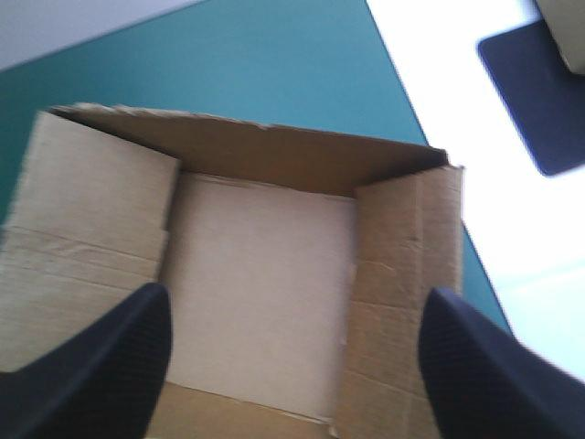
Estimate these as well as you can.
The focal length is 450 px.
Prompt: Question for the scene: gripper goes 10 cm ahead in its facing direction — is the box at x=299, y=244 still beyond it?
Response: yes

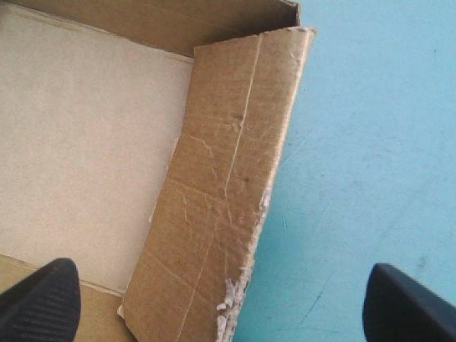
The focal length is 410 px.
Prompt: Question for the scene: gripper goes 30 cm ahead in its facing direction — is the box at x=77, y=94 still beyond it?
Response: no

